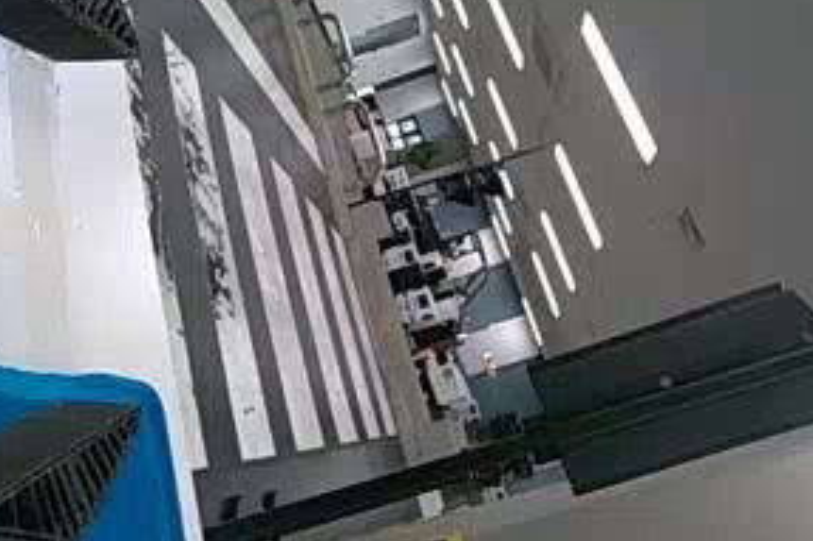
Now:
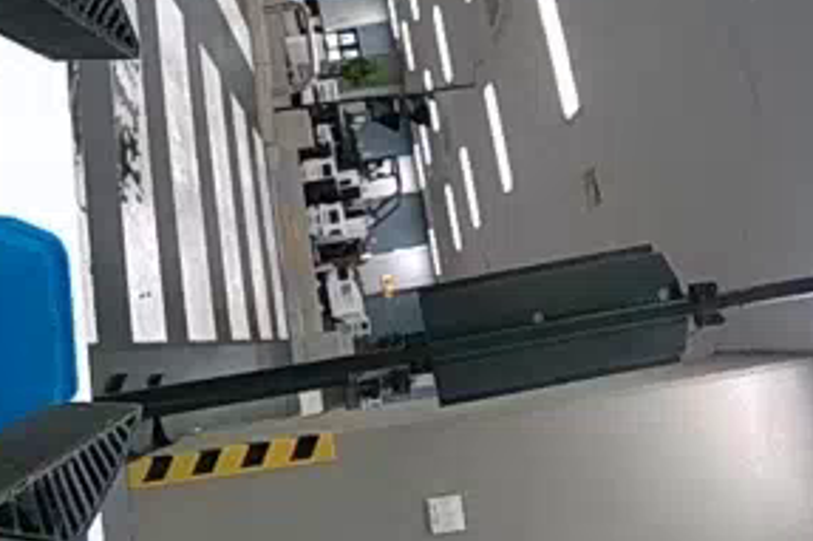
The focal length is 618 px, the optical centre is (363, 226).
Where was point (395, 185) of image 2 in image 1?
[479, 260]
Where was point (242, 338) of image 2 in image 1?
[350, 440]
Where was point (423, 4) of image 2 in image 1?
[476, 79]
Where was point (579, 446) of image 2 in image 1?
[745, 523]
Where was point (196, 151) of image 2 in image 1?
[280, 259]
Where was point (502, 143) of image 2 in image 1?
[583, 199]
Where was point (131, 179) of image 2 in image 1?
[222, 297]
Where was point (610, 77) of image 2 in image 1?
[685, 114]
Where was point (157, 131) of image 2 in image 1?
[241, 247]
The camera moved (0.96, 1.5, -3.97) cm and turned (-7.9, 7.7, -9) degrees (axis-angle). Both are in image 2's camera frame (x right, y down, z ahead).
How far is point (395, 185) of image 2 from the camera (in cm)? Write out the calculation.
Match in image 1: (479, 260)
Lens distortion: small
With the camera's turn undone = (479, 260) rotated by (7.9, -7.7, 9) degrees = (395, 186)
Shift in y = 186 − 185 = 1 px, too small to triangulate
Depth by eye ≈ 924.8 cm
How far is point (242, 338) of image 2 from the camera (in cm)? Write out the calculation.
Match in image 1: (350, 440)
Lens distortion: small
With the camera's turn undone = (350, 440) rotated by (7.9, -7.7, 9) degrees = (242, 340)
Shift in y = 340 − 338 = 2 px, too small to triangulate
Depth by eye ≈ 450.7 cm
